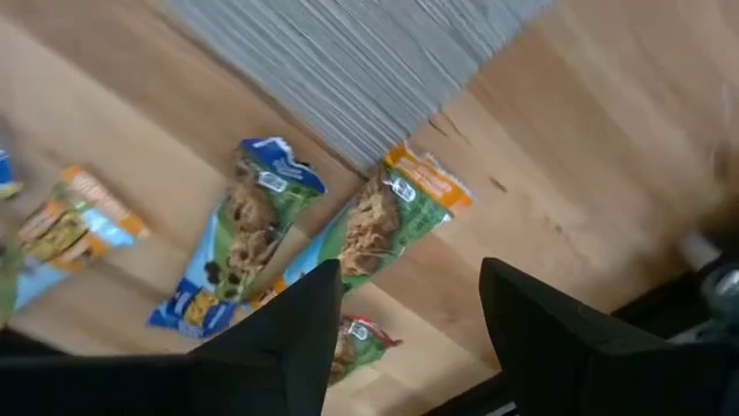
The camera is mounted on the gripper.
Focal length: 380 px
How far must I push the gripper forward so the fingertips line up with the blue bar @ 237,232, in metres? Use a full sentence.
The forward distance from the fingertips along the tool axis to the blue bar @ 237,232 is 0.06 metres.
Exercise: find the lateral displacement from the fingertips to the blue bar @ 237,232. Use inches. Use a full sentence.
The horizontal offset in the image from the tool tip to the blue bar @ 237,232 is 3 inches to the left.
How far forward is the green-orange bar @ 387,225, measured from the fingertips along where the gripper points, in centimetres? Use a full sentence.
The axial distance from the jaws to the green-orange bar @ 387,225 is 6 centimetres.
